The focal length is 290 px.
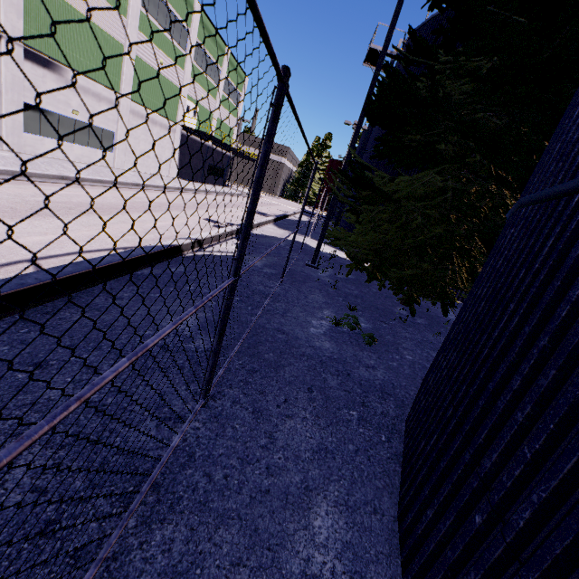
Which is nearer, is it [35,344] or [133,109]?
[35,344]

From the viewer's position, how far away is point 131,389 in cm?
302

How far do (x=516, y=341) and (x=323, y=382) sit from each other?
8.77ft

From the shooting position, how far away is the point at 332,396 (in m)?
3.91

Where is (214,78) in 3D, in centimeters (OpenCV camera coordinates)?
(-849, -2403, 3294)

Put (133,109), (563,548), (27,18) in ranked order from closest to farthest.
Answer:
(563,548) → (27,18) → (133,109)

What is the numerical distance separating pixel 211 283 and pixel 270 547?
5.02 metres

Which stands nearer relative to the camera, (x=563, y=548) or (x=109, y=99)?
(x=563, y=548)

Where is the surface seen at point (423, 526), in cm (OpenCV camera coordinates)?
(98, 173, 211)

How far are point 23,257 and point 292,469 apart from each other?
5.90 metres

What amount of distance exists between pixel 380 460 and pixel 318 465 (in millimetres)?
763

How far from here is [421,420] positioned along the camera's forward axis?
3.17 meters

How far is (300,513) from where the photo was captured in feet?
7.73

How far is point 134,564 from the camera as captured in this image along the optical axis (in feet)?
5.83

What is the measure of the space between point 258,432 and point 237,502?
728mm

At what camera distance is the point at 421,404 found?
11.3 feet

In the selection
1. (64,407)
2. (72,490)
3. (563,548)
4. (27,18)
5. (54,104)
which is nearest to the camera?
(64,407)

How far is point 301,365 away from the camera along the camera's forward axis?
4383 millimetres

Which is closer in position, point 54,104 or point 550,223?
point 550,223

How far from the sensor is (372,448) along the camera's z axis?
128 inches

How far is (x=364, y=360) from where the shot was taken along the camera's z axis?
202 inches

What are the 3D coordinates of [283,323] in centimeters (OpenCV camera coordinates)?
(-11, 65, 558)

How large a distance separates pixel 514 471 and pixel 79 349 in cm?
417
